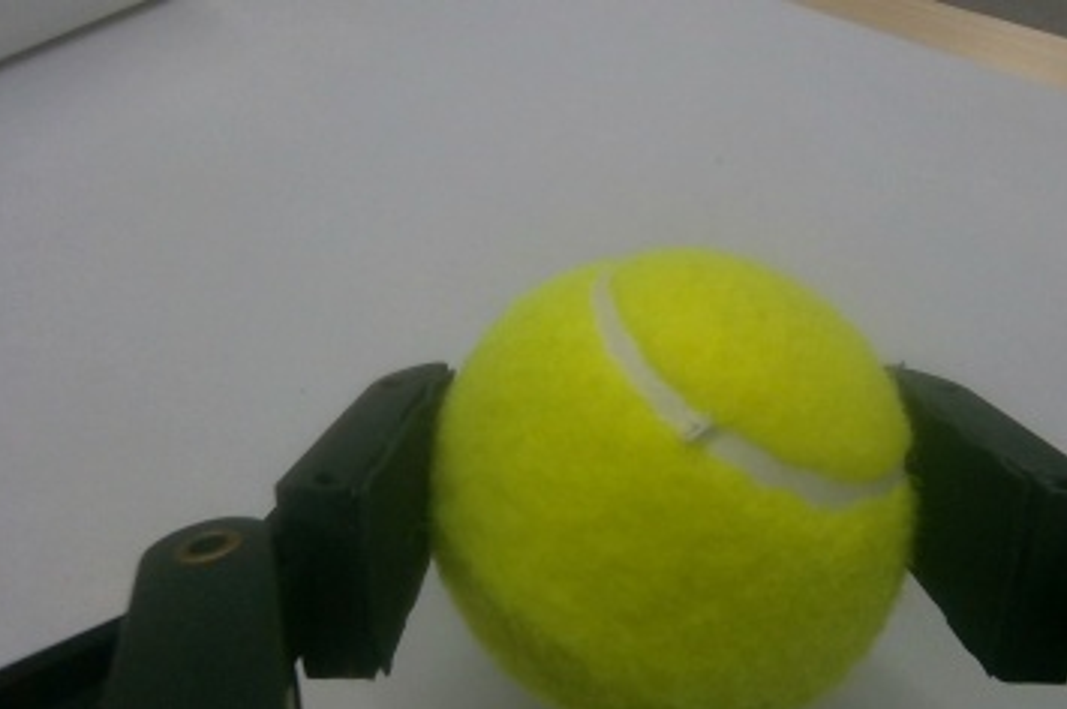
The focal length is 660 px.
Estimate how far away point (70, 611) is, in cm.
14.1
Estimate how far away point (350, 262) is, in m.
0.203
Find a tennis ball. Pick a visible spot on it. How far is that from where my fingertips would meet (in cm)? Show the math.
Where the fingertips would meet: pixel (651, 398), depth ≈ 11.2 cm
Tennis ball: pixel (674, 500), depth ≈ 7.0 cm
Ahead = object depth - fingertip depth = 7.0 - 11.2 = -4.2 cm
Right of the fingertips ≈ -0.1 cm
Down from the fingertips ≈ 0.8 cm
Distance = √(ahead² + right² + down²) = √((-4.2)² + (-0.1)² + 0.8²) = 4.3 cm
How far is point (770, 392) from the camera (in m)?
0.073
